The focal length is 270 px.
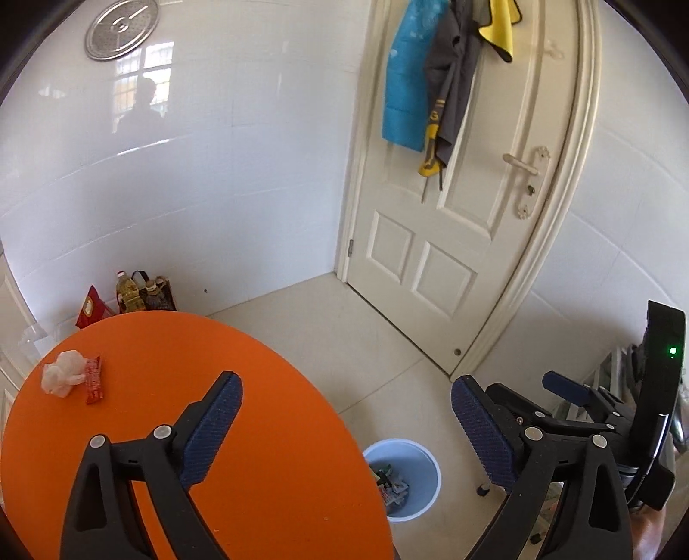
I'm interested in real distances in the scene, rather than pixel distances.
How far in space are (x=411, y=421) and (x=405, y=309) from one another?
1.764 ft

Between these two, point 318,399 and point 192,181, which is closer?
point 318,399

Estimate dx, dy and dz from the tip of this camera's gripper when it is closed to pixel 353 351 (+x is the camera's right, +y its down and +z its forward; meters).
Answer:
(0.041, 0.213, 1.029)

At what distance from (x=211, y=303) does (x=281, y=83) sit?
101.0 cm

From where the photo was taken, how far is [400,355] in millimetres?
1179

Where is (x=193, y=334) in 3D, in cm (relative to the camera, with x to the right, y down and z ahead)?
(-18.4, 4.8, 29.1)

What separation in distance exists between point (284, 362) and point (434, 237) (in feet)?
2.934

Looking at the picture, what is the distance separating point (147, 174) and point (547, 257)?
134.0cm

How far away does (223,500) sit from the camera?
0.162m

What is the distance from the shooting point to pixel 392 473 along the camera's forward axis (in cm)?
72.5

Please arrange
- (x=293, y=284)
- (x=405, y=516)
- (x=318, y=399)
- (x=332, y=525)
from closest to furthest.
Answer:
1. (x=332, y=525)
2. (x=318, y=399)
3. (x=405, y=516)
4. (x=293, y=284)

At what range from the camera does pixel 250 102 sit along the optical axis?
750 mm

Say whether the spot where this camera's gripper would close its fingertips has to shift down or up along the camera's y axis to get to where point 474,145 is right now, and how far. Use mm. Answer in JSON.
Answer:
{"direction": "up", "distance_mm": 537}

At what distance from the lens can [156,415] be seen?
0.204m

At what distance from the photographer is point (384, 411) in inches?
37.86

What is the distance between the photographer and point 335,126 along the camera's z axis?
1024 millimetres

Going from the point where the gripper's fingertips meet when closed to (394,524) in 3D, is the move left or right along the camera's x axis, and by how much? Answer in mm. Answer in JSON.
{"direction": "right", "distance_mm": 161}

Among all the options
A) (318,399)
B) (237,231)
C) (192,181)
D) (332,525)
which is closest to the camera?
(332,525)

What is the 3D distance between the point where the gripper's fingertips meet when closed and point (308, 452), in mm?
139

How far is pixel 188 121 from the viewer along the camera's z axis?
657 millimetres

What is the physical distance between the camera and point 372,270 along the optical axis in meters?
1.363

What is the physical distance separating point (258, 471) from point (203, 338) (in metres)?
0.170

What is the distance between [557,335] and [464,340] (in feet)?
1.357

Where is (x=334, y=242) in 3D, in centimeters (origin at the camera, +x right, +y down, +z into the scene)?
(-5.0, -28.4, 146.5)

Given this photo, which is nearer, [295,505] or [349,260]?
[295,505]

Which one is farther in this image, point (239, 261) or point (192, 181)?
point (239, 261)

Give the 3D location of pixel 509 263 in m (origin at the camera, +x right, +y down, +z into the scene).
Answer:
(0.560, -0.105, 0.791)
